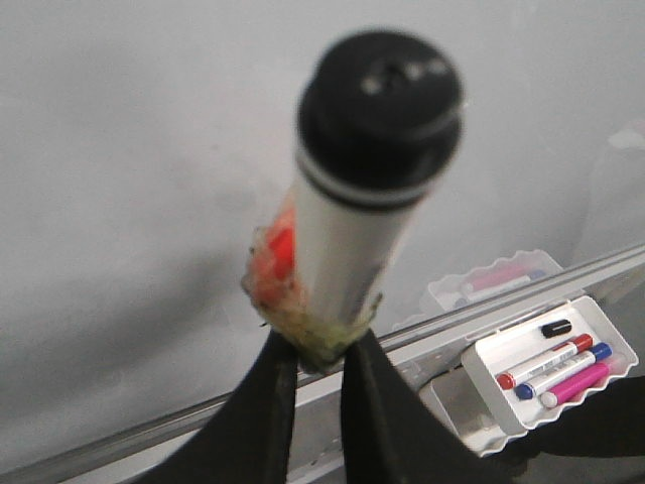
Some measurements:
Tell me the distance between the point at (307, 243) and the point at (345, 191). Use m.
0.021 m
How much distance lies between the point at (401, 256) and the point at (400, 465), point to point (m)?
0.141 m
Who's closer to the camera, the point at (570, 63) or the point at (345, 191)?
the point at (345, 191)
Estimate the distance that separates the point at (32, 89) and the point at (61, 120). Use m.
0.007 m
